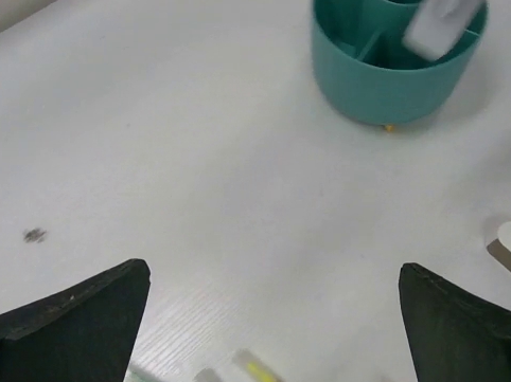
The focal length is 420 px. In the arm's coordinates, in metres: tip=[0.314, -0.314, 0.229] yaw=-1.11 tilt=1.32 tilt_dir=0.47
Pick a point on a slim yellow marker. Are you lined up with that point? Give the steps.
Slim yellow marker: at (263, 375)
Where the gripper would land, going straight down: (284, 349)
Error right in the picture ≈ -0.017 m
Error up in the picture ≈ -0.021 m
Picture right, in the arm's axes = (cos(yaw), sin(yaw)) = (cos(-1.11), sin(-1.11)) = (0.445, -0.896)
Picture up, in the arm's axes = (-sin(yaw), cos(yaw)) = (0.896, 0.445)
Move = error right * picture right + error up * picture up = -0.017 * (0.445, -0.896) + (-0.021) * (0.896, 0.445) = (-0.026, 0.006) m
Goal = tip + move = (0.314, -0.314) + (-0.026, 0.006) = (0.288, -0.308) m
Length of the move = sqrt((-0.026)^2 + 0.006^2) = 0.027 m
Lined up (within 0.02 m)? 0.027 >= 0.02, so no
